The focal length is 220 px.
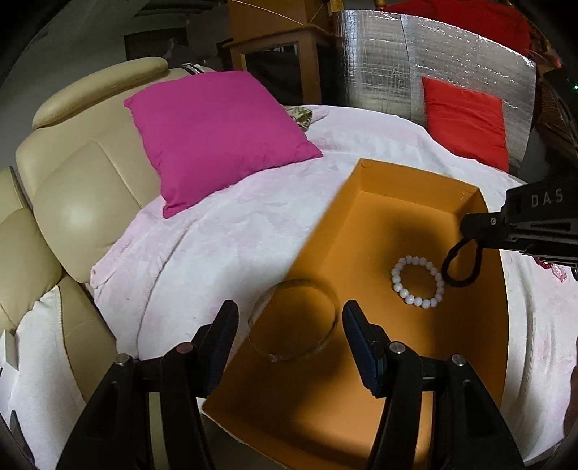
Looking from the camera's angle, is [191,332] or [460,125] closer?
[191,332]

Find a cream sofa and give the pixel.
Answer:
[83, 181]

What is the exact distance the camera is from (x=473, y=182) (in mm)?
372

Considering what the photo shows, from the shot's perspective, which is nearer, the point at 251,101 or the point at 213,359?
the point at 213,359

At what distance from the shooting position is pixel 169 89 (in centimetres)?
37.0

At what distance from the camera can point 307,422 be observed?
14.0 centimetres

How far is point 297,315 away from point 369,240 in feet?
0.445

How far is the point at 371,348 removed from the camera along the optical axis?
0.246 ft

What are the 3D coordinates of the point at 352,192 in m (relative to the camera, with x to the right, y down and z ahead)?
(0.092, -0.081, 0.307)

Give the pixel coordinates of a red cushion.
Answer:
(466, 119)

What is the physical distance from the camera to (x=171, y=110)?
367mm

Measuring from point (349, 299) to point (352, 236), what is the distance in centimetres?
9.6

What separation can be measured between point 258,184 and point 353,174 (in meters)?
0.207

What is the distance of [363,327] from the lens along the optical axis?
0.290 ft

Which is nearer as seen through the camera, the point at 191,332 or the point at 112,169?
the point at 191,332

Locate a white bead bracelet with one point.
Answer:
(418, 282)

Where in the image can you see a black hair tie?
(462, 260)

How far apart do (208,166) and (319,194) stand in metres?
0.222

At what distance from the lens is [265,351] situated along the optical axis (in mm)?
170

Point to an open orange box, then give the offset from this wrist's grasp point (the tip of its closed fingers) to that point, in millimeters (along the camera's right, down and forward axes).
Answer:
(397, 188), offset (173, -129, 182)

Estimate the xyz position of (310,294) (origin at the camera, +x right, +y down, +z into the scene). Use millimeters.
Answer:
(23, 47, 225)

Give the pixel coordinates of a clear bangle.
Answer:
[294, 320]

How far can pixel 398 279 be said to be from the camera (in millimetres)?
210
